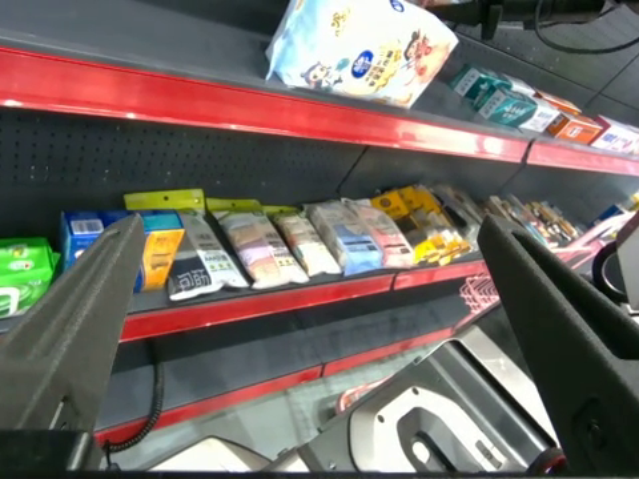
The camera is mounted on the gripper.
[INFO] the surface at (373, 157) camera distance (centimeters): 111.5
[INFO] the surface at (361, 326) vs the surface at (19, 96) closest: surface at (19, 96)
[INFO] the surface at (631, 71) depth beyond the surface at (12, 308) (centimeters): 88.5
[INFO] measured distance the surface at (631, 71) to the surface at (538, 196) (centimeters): 53.4
